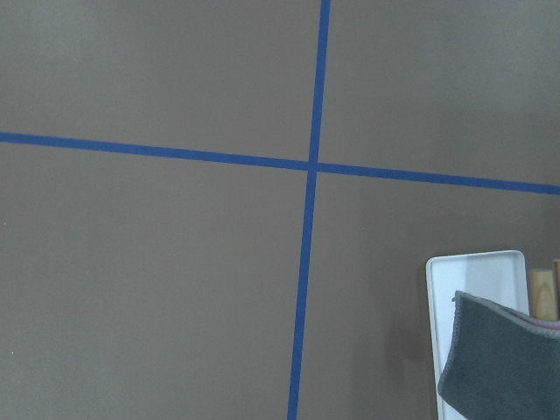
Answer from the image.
What's the range from the camera to the point at (164, 343)? Answer in a sentence. -> It's roughly 40.1 cm from the lens.
What's the range from the camera to the point at (111, 264)? Answer in a sentence. -> It's roughly 39.7 cm from the lens.
What's the range from the camera to the point at (141, 347)? Answer in a sentence. -> It's roughly 39.9 cm from the lens.
